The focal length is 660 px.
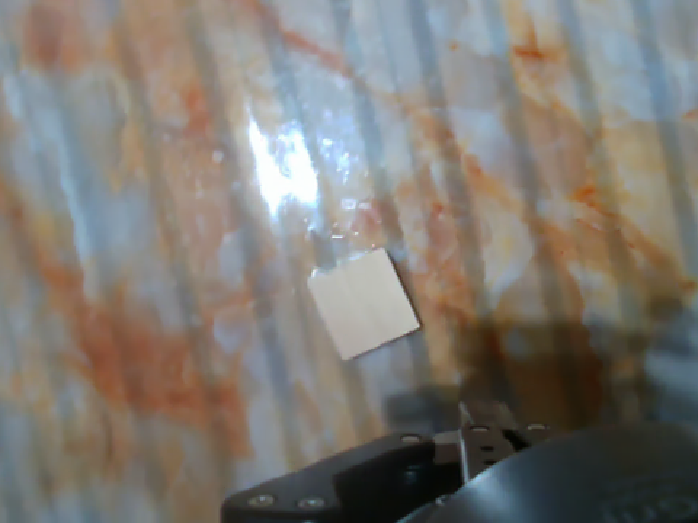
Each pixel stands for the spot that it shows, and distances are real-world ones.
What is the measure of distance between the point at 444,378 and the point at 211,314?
0.153 meters

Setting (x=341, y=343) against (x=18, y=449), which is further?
(x=18, y=449)

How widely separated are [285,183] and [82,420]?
0.198m

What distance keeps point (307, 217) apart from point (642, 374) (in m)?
0.235

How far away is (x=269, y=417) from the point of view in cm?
42.1

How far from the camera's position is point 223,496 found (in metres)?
0.424

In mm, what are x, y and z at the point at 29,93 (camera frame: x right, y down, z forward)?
(-197, -104, 416)

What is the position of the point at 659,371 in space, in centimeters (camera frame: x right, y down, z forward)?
(19.8, 7.0, 41.3)

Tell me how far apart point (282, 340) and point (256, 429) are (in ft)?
0.194

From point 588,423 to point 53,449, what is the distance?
0.340 metres

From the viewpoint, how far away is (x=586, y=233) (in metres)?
0.410

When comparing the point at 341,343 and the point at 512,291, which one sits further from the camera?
the point at 512,291

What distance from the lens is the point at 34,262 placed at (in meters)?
0.421

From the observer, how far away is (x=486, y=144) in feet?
1.343

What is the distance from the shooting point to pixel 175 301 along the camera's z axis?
1.376 feet

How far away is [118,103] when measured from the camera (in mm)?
415

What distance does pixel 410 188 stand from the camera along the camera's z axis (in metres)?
0.412

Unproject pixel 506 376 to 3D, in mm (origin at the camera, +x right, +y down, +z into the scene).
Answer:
(101, 74, 415)

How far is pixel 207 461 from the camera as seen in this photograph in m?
0.423

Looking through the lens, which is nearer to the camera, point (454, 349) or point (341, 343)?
point (341, 343)

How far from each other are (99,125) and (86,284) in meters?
0.099
